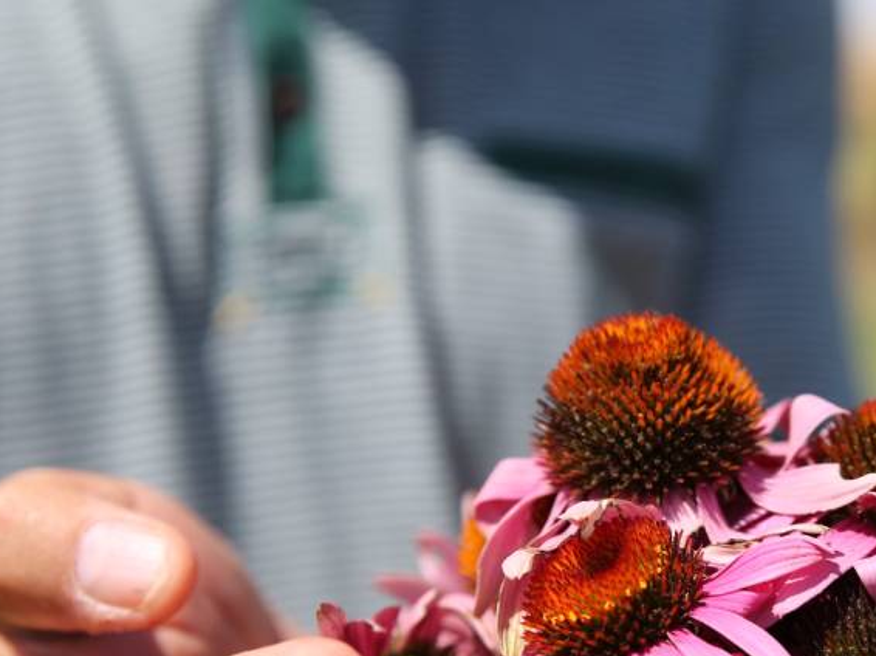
- Width across the orange flower center near x=647, y=410, please. (Unit: cm) Roughly is fine. Write numbers in words.
- Four centimetres.
- From this vantage point, how far off is the orange flower center near x=647, y=410? (Unit: cm) Roughly is fine. Write numbers in words.
- Thirty-six centimetres.
